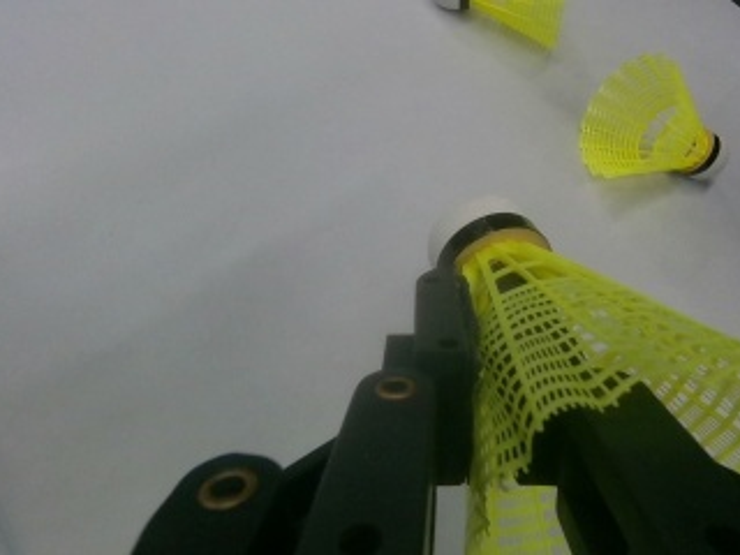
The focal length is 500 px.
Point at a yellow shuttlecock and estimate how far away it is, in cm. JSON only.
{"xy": [644, 132], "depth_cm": 28.2}
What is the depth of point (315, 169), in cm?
23.4
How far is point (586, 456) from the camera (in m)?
0.065
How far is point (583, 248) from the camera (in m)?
0.252
